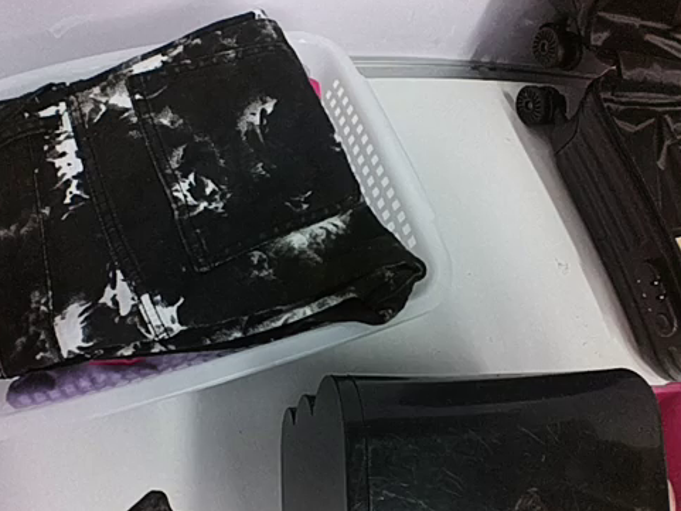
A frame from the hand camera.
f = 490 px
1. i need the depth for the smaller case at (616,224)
18.2 inches
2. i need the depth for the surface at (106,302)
10.1 inches
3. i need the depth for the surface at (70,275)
10.3 inches
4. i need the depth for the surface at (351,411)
7.4 inches
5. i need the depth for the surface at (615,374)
9.4 inches
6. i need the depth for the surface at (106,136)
11.8 inches
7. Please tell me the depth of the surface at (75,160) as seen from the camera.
11.4 inches
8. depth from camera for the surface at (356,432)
7.1 inches
